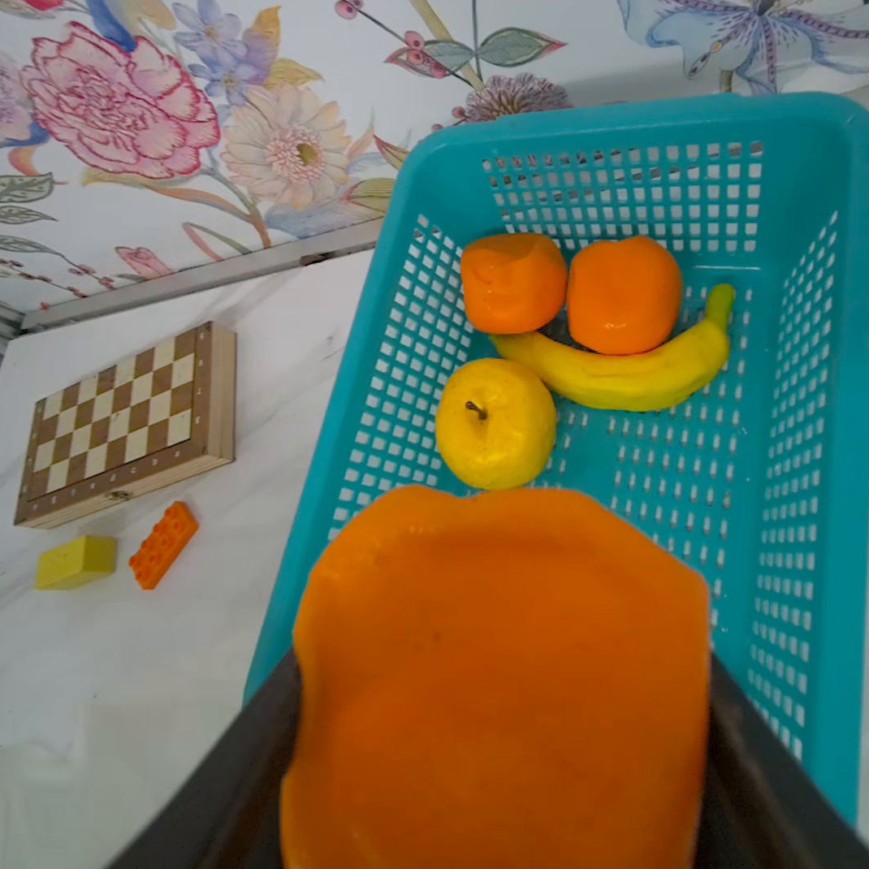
Prompt: Is the orange @ (625, 275) too wide to grasp if the fingers open to 1.7 in?
Response: Yes

Prompt: If the orange @ (625, 275) had to go to where the banana @ (636, 383) is, what would the move be in the camera's left/right, up/down and forward/back directions? (Unit: inches) No need to be exact.
Response: 0 in to the right, 2 in down, 0 in forward

Prompt: In image coordinates, must the banana move up or down to reach the teal basket @ (750, 180)?
Response: Up

